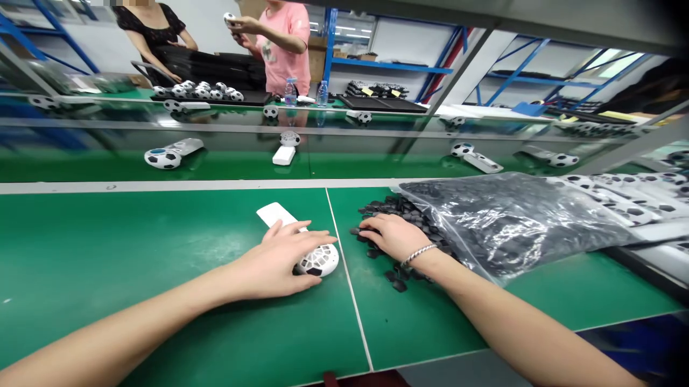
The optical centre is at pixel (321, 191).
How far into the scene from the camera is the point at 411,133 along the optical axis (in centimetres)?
197.8

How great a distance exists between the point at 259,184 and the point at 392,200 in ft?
1.017

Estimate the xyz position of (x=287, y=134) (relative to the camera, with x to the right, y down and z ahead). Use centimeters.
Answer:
(-10.3, -23.2, 51.6)

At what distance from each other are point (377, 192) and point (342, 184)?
8.7 centimetres

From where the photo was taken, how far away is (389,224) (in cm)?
24.6

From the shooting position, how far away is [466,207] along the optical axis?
0.303 meters

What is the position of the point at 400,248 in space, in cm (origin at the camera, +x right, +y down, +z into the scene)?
(10.6, 10.3, 22.7)

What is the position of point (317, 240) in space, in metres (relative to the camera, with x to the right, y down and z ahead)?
(-0.005, 0.086, 0.221)

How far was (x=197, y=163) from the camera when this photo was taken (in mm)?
496

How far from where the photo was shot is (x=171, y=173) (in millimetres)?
442

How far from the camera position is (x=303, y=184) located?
1.322 feet

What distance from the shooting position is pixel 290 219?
28.1 cm

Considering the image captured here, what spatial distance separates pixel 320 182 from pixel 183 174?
370 mm

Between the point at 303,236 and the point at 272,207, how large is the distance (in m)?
0.107

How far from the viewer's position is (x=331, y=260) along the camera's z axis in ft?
0.724

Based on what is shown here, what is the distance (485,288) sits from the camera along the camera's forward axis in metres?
0.188
